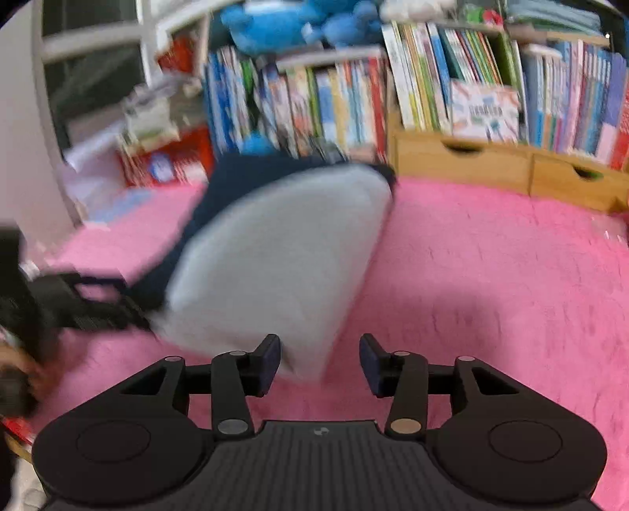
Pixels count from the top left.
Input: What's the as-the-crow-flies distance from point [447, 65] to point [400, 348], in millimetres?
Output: Roughly 479 mm
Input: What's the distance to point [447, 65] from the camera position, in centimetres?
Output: Roughly 38.3 cm
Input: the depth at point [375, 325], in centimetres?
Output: Roughly 22.5 cm
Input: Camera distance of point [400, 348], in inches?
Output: Roughly 8.0 in
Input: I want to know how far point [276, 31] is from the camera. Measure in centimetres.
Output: Roughly 40.0 cm
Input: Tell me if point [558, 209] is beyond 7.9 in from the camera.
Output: Yes
